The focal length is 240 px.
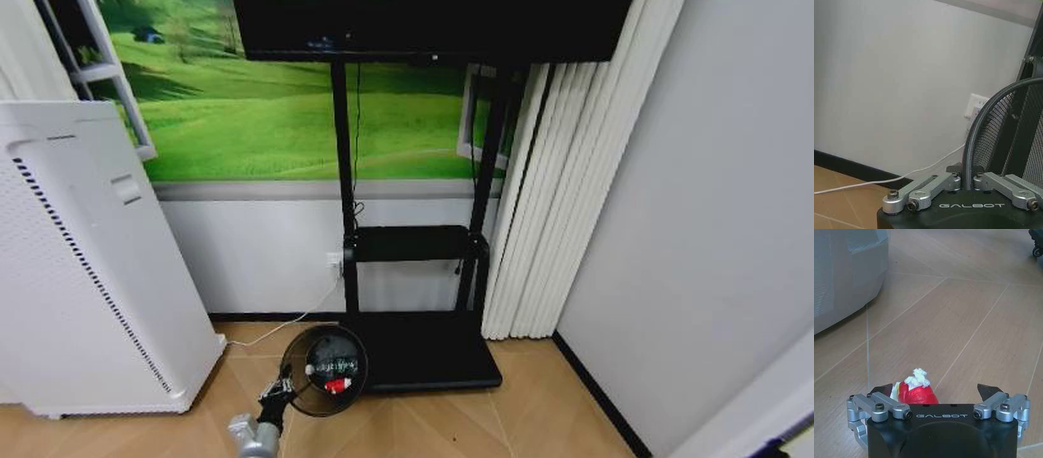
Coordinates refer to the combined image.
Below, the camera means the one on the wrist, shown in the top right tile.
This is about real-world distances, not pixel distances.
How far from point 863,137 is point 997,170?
0.49 meters

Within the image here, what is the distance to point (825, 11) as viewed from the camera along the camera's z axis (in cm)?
83.3

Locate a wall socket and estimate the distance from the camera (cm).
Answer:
[972,105], 79.5 cm

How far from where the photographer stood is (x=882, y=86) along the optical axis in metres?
0.85

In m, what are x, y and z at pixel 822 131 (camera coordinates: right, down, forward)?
(-0.391, 0.064, 0.922)

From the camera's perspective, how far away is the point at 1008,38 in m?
0.74

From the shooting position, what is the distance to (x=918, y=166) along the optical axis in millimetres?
883

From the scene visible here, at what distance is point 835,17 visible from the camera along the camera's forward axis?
2.724ft

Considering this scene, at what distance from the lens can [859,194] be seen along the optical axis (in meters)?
0.84

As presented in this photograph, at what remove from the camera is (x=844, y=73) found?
86.4 cm

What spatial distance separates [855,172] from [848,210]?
0.19 meters

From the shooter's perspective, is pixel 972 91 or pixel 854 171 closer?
pixel 972 91

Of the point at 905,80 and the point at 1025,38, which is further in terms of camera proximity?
the point at 905,80

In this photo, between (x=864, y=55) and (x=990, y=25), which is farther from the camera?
(x=864, y=55)

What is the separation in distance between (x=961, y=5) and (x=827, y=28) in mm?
458

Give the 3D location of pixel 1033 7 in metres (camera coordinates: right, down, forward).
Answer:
(0.329, -0.336, 0.714)

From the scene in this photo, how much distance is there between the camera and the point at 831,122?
2.978 ft
